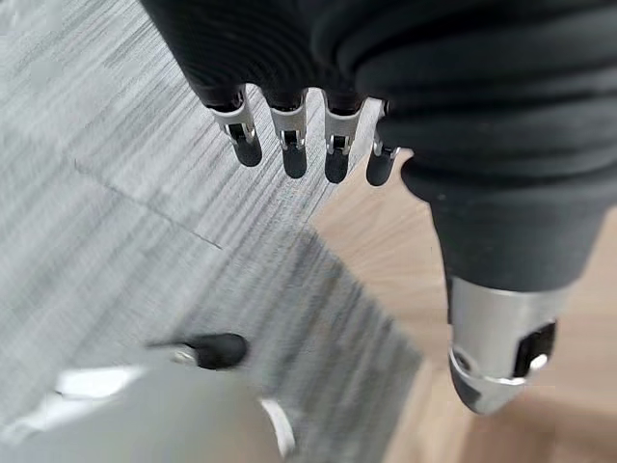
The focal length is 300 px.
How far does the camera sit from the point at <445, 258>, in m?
The point at <445, 258> appears at a camera distance of 0.077 m.

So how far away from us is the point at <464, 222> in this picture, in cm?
The depth of the point at <464, 222> is 6.4 cm.

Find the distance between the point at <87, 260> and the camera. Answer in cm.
The distance from the camera to the point at <87, 260> is 52.9 cm.

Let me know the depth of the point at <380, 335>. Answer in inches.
The point at <380, 335> lies at roughly 25.5 in from the camera.

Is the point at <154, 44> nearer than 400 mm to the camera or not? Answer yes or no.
No.

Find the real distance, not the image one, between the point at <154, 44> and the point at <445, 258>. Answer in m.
The point at <445, 258> lies at a distance from the point at <154, 44> of about 0.818 m.

